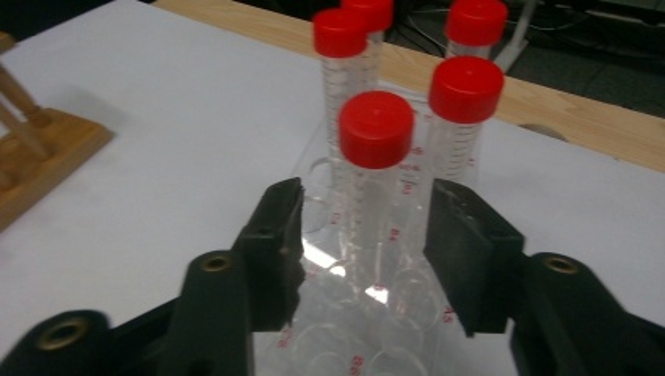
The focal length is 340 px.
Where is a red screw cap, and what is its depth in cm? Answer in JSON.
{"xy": [341, 24], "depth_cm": 12.4}
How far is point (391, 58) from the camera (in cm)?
37.7
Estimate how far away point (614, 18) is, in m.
1.57
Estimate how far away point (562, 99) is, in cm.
31.9
